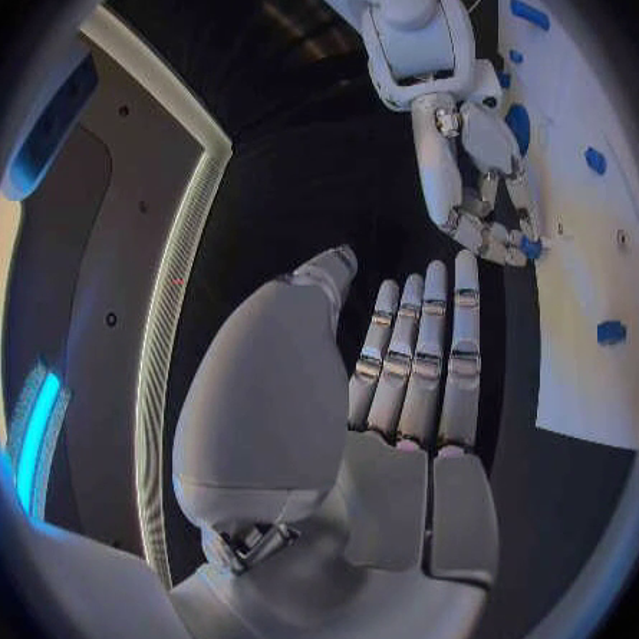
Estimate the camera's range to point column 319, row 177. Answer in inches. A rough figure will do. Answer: 32 in
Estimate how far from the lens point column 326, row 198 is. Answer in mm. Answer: 770 mm
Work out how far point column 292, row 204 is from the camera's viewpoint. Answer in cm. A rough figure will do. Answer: 86 cm
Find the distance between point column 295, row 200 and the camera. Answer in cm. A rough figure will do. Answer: 86 cm
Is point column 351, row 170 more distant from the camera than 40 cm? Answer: yes
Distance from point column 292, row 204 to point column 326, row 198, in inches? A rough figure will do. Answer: 7 in
